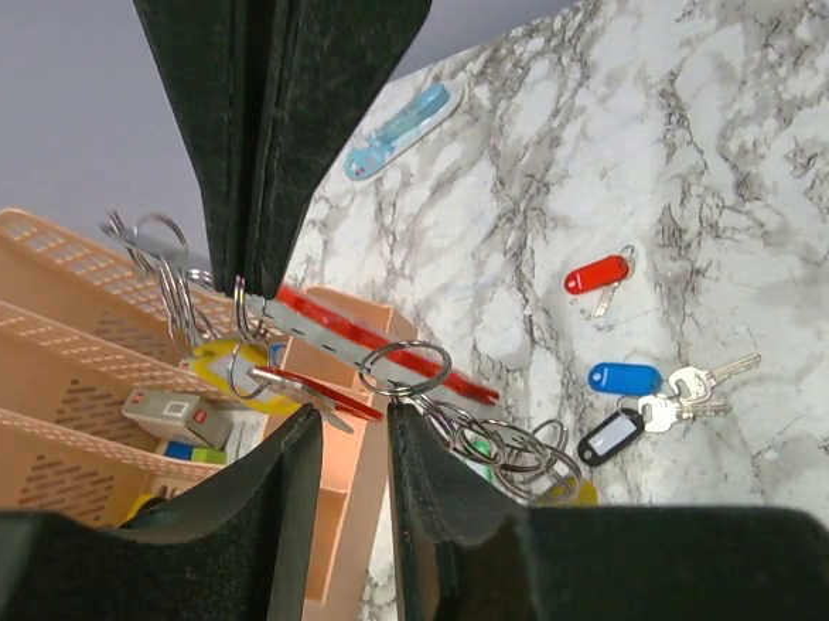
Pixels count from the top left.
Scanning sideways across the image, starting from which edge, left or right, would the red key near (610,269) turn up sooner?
Right.
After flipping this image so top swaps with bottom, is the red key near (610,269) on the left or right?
Right.
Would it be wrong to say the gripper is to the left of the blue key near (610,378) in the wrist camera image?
No.
